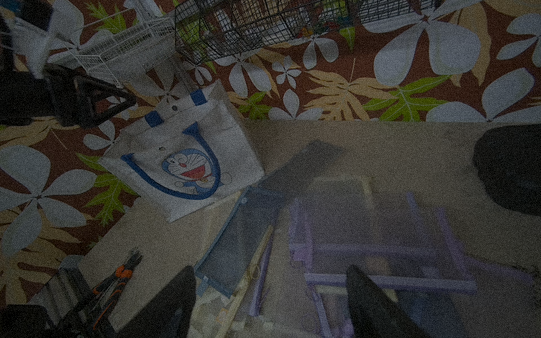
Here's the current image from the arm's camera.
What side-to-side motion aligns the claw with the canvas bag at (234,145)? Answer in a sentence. It comes to 9.1 cm to the left.
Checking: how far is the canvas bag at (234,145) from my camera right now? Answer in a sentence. It's about 47.4 cm away.
